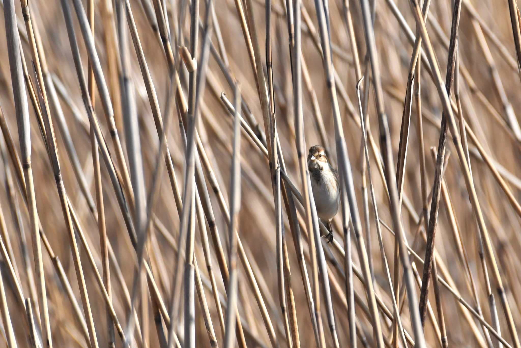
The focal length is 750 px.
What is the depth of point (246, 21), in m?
0.629
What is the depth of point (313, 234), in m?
0.594
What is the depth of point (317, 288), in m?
0.601
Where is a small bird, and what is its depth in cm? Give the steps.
Location: (324, 187)
Endpoints: (317, 145), (332, 240)
Span in the image = √((332 − 317)² + (240 − 145)²) = 96 px
True span ≈ 11.0 cm
Distance = focal length × true span / span in the image = 750 × 11.0 / 96 = 85.9 cm
